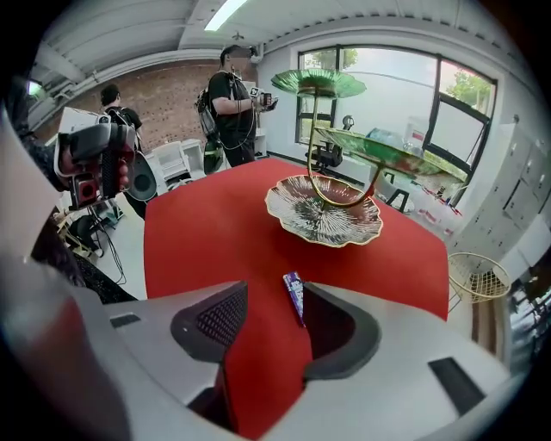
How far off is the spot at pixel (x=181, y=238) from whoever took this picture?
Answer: Maybe 10 inches.
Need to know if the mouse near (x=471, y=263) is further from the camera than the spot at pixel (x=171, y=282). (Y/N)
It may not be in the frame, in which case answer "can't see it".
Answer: can't see it
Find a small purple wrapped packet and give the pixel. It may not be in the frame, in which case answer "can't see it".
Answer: (x=294, y=295)
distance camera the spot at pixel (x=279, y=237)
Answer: 10 inches from the camera.
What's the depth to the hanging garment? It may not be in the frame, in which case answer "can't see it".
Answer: can't see it
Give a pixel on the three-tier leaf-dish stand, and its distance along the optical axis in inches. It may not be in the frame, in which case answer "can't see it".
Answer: (x=326, y=219), 10 inches
